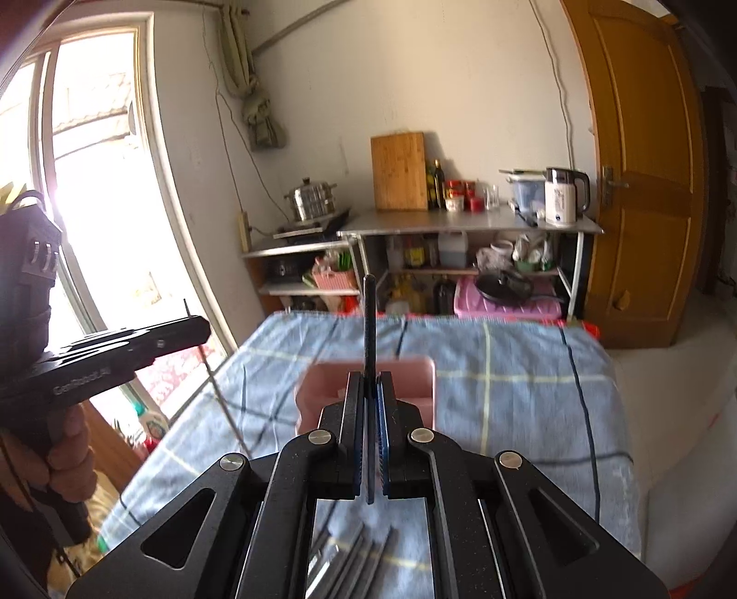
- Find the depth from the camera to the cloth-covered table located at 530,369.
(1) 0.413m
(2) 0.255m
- (1) 0.413m
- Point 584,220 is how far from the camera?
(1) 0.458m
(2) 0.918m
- (2) 0.918m
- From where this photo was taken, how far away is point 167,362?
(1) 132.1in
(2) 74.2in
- (2) 74.2in
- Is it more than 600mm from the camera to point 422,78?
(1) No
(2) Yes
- (2) Yes
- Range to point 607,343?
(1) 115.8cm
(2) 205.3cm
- (1) 115.8cm
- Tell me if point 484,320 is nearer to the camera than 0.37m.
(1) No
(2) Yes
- (1) No
